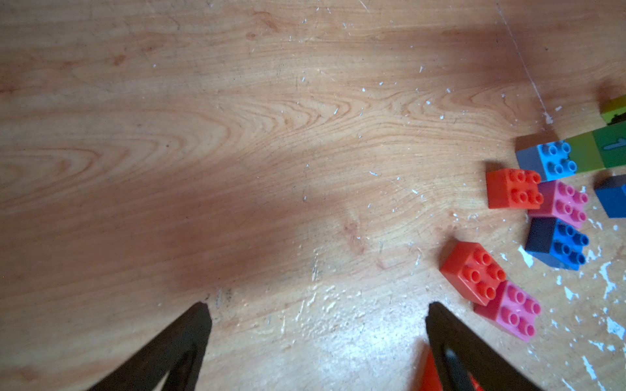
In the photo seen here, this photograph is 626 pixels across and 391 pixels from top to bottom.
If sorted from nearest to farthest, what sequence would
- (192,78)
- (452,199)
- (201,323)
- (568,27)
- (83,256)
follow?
1. (201,323)
2. (83,256)
3. (192,78)
4. (452,199)
5. (568,27)

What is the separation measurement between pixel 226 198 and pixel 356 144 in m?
0.11

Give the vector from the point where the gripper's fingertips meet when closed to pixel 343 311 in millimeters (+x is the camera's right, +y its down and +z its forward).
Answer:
(20, 33, 64)

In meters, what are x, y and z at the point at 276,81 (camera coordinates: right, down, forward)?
(-0.032, -0.082, 0.177)

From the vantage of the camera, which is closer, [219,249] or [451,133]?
[219,249]

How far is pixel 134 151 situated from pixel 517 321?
0.973ft

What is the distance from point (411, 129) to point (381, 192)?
0.06m

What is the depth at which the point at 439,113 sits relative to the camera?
20.3cm

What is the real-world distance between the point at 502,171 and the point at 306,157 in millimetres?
169

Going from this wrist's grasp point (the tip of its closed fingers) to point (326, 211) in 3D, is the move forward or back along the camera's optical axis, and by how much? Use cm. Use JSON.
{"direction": "forward", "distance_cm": 7.3}

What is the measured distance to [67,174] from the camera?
141 mm

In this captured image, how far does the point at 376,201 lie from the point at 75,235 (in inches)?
8.04

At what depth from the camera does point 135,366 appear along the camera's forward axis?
0.205ft

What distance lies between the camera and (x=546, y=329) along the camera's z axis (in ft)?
0.63

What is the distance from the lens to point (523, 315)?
167 millimetres

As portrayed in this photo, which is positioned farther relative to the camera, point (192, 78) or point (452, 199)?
point (452, 199)

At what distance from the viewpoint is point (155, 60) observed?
0.531 ft

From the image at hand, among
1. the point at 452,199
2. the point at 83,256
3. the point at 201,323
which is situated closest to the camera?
the point at 201,323

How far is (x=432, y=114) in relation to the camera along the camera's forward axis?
0.20 meters

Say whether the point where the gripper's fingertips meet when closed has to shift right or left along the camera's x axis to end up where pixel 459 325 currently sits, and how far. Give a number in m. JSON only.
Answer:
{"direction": "right", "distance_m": 0.050}

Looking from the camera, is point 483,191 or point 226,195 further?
point 483,191

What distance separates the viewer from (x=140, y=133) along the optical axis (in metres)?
0.15

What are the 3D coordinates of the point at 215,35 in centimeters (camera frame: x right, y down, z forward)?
(-8.0, -11.5, 17.3)

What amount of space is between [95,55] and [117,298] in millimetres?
157

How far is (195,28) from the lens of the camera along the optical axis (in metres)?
0.17

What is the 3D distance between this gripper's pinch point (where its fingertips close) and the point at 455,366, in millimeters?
54

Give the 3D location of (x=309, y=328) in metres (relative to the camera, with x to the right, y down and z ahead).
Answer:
(-0.004, 0.091, 0.154)
